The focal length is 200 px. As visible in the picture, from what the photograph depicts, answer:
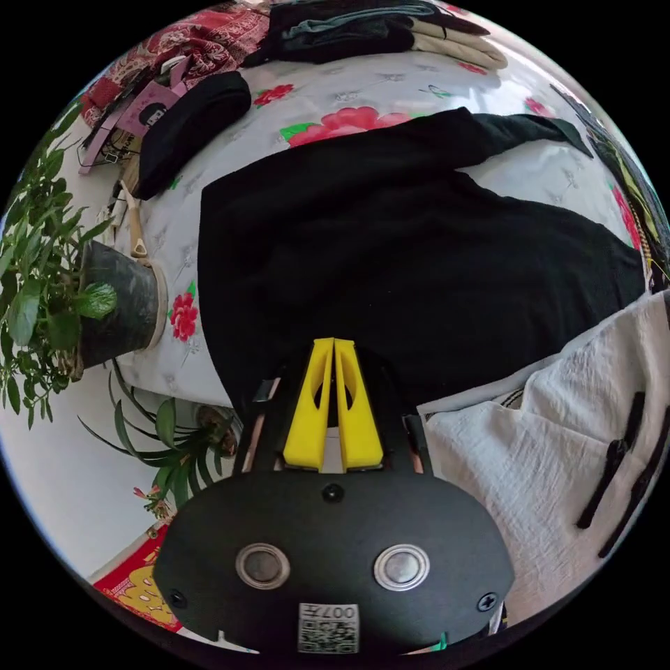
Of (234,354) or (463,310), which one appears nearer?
(463,310)

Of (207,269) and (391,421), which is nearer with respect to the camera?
(391,421)

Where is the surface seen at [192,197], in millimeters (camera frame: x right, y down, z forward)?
(-251, -249, 230)

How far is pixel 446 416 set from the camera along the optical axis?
20.1 cm

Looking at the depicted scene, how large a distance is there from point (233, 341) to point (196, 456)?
2.172 feet

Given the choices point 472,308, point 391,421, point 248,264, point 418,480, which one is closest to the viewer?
point 418,480

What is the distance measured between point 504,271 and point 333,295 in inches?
7.76

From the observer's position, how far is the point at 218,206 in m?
0.217

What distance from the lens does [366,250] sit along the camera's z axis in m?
0.191

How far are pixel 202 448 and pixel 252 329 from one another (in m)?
0.723

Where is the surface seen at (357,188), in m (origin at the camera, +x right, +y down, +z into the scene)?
(0.023, -0.170, 0.179)

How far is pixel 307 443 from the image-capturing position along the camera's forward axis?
2.55 inches

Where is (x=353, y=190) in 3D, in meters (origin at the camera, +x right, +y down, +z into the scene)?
(0.018, -0.168, 0.181)

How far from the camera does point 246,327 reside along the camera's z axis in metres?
0.234

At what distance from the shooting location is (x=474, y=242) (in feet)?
0.547

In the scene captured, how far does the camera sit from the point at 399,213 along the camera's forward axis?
17.8 centimetres

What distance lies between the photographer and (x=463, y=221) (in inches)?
6.50

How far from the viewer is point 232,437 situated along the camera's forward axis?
2.227 ft

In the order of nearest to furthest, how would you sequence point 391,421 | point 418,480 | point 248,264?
point 418,480 < point 391,421 < point 248,264

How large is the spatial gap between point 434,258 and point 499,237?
93mm

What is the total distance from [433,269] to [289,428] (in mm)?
194

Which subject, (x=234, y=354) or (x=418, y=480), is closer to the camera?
(x=418, y=480)

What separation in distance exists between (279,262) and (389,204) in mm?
139
